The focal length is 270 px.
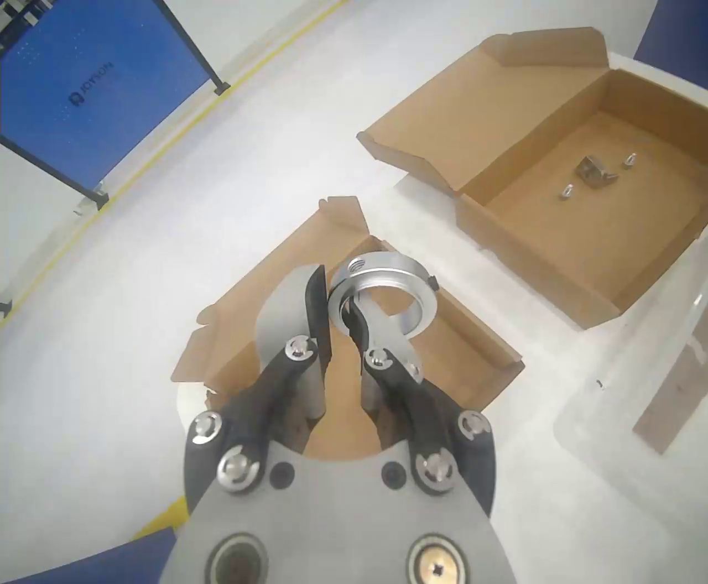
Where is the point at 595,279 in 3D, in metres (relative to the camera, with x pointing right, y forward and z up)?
(0.306, 0.305, 0.016)

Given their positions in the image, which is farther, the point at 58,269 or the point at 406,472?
the point at 58,269

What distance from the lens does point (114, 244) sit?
196.3 cm

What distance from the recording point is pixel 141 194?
210.4 cm

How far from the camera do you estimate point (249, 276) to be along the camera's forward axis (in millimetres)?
570

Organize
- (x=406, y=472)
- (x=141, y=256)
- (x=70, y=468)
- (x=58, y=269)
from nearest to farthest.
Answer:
1. (x=406, y=472)
2. (x=70, y=468)
3. (x=141, y=256)
4. (x=58, y=269)

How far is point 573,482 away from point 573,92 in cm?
48.6

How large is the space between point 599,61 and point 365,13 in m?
2.609

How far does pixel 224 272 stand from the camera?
4.839 ft

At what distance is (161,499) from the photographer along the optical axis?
1125 millimetres

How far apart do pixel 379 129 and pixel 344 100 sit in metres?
1.545

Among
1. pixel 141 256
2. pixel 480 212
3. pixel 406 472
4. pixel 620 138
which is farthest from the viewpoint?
pixel 141 256

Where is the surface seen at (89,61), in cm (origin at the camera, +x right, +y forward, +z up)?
(-176.2, 160.8, 160.2)

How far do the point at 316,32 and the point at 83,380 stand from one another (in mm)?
3177

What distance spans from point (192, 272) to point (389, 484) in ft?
5.775

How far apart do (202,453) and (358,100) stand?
2.019m

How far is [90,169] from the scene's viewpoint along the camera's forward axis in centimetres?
211.0

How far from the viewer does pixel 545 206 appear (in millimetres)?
357

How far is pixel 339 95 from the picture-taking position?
67.81 inches

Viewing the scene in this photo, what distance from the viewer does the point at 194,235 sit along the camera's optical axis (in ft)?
5.496

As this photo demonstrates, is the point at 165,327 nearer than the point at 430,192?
No

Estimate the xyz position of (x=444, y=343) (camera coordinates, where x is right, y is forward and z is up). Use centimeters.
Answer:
(13.0, 33.6, -6.5)

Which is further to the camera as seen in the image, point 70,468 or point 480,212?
point 70,468
